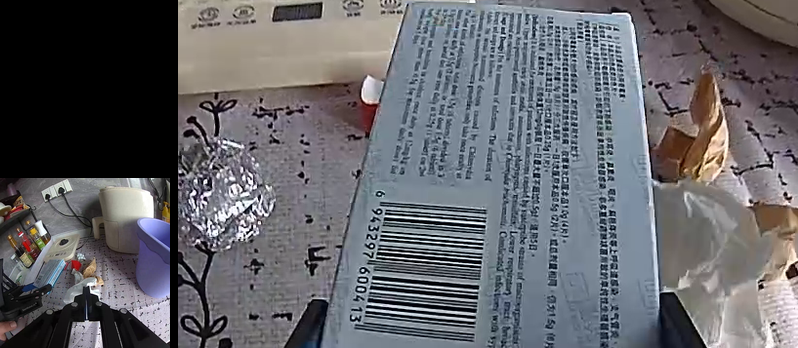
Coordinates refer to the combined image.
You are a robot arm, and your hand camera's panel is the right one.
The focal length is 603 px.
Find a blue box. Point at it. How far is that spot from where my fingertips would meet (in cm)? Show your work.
Where the fingertips would meet: at (487, 313), depth: about 13.1 cm
Blue box: at (501, 205), depth: about 12.5 cm
Forward = object depth - fingertip depth = 12.5 - 13.1 = -0.6 cm
Right of the fingertips: about 0.3 cm
Down from the fingertips: about -2.5 cm
Total distance = sqrt(forward^2 + right^2 + down^2) = sqrt((-0.6)^2 + 0.3^2 + (-2.5)^2) = 2.6 cm
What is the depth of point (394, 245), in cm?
11.8
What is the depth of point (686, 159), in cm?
23.4
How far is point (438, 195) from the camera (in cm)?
12.5
